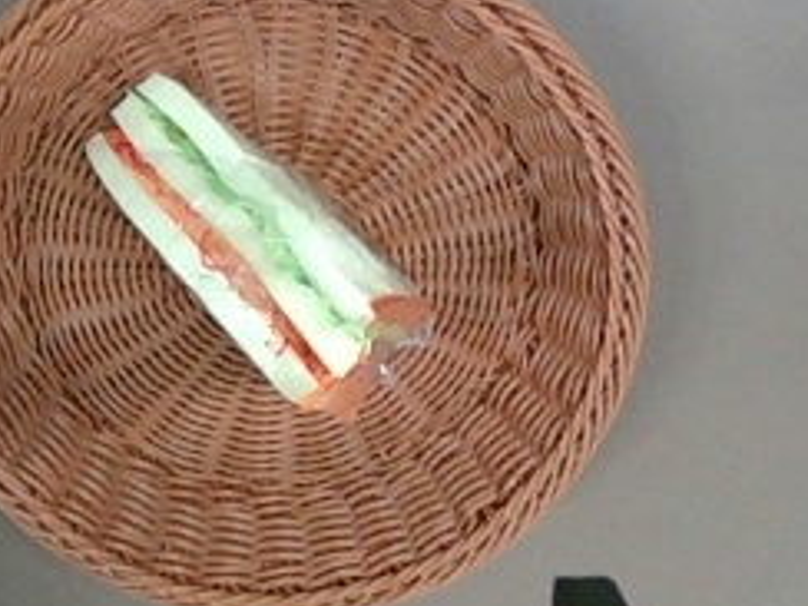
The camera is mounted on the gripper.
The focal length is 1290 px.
Would the sandwich take up less room on the table than the reddish-brown wicker basket seen at (x=355, y=44)?
Answer: Yes
If one were laid flat on top of the other, which could end up completely hidden from above, the sandwich or the reddish-brown wicker basket seen at (x=355, y=44)?
Answer: The sandwich
